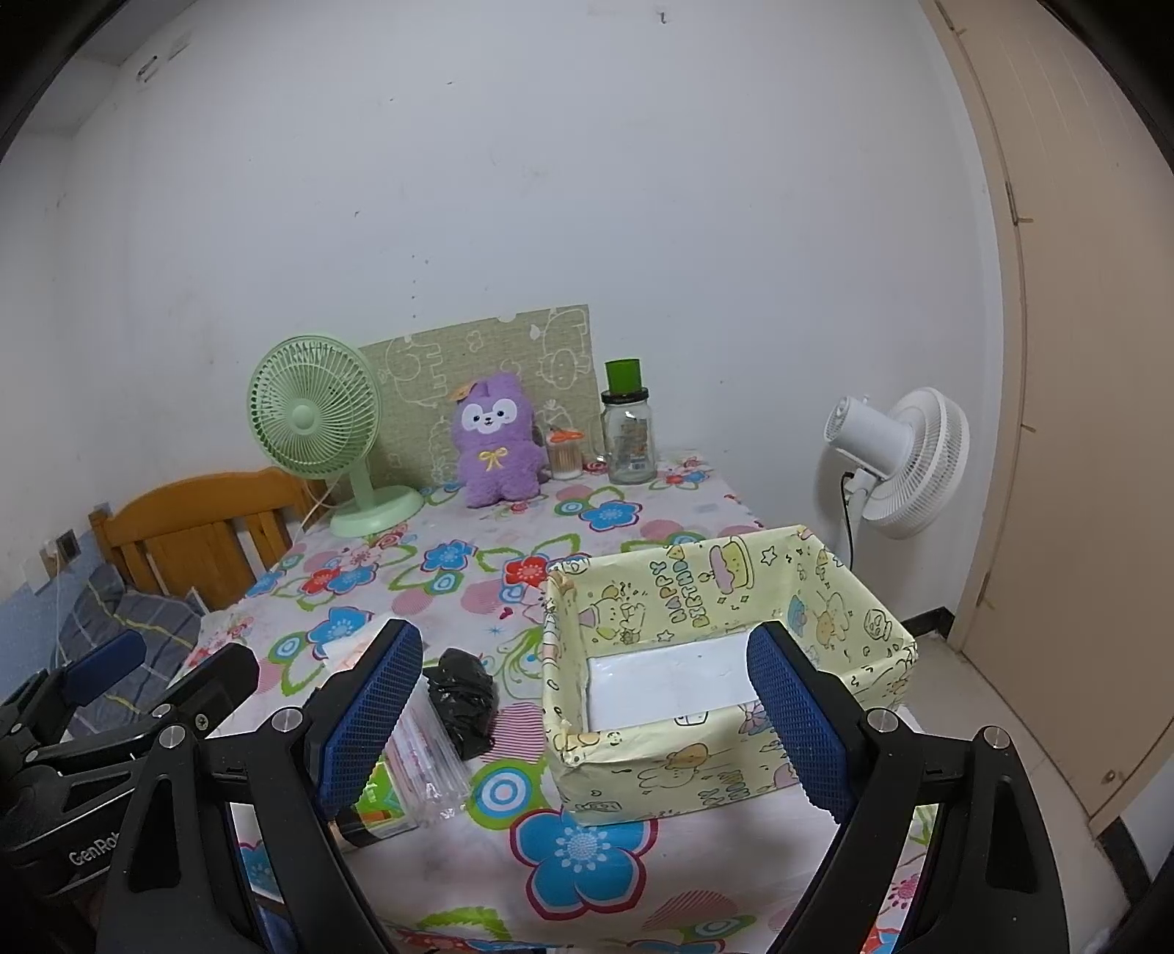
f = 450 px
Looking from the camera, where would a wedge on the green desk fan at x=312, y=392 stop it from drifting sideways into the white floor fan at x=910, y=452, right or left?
right
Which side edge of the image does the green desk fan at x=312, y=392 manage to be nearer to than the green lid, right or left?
left
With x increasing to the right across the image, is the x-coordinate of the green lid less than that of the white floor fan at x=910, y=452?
yes
